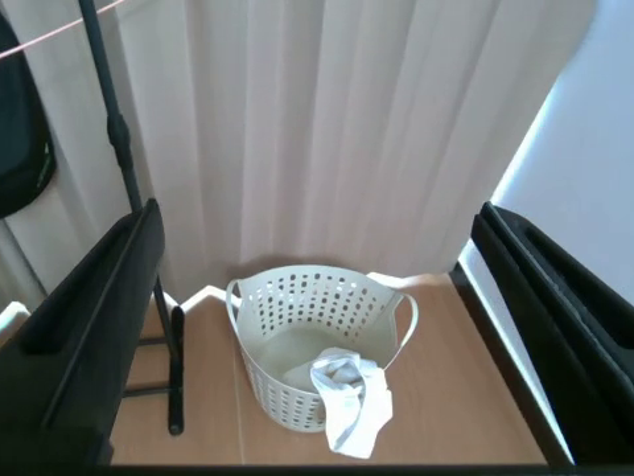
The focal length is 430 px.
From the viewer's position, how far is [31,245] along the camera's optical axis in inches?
45.05

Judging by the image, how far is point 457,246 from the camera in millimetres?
1599

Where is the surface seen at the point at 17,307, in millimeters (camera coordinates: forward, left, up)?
(1302, 961, -223)

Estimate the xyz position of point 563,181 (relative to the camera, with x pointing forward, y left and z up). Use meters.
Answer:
(1.167, -0.651, 0.149)

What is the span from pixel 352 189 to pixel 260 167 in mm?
292

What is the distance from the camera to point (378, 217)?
1387 mm

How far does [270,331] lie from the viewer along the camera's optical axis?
51.84 inches

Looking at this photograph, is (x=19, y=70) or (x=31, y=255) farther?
(x=31, y=255)

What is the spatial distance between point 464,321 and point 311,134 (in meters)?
0.885

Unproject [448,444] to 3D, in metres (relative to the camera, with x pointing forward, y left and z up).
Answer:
(1.206, -0.365, -0.576)

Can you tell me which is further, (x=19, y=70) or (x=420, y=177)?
(x=420, y=177)

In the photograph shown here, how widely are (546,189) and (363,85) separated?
60.9 cm

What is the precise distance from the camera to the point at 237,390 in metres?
1.248

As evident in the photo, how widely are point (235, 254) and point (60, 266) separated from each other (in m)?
0.525

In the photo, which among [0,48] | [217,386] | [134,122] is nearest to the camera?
[0,48]

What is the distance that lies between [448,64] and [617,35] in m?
0.356

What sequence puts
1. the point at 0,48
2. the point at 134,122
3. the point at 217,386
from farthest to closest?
the point at 217,386, the point at 134,122, the point at 0,48

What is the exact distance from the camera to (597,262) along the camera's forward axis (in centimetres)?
112.1

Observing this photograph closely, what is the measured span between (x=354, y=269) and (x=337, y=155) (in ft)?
1.711

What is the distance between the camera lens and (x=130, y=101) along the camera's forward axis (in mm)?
906

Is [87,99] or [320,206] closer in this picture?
[87,99]

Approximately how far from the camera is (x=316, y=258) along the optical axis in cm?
146.5

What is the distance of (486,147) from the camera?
1.261 m
